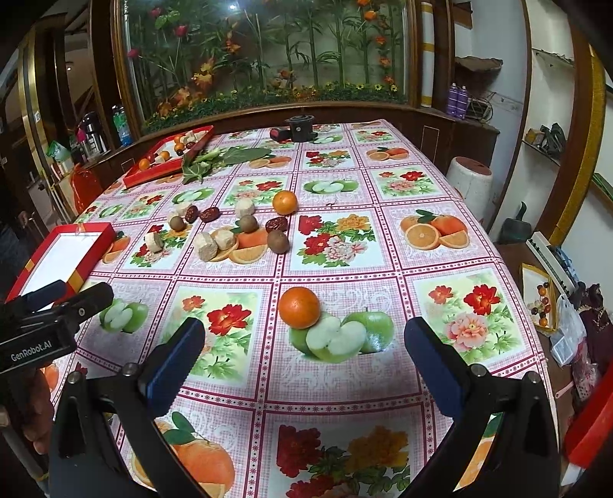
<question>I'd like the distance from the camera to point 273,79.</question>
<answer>approx. 1.070 m</answer>
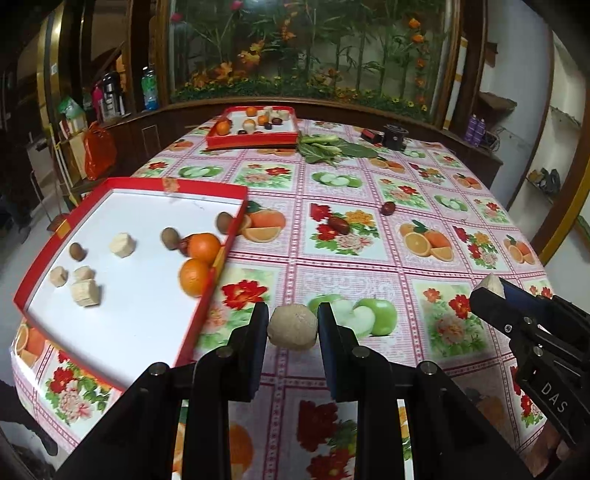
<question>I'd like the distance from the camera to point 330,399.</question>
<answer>approx. 0.139 m</answer>
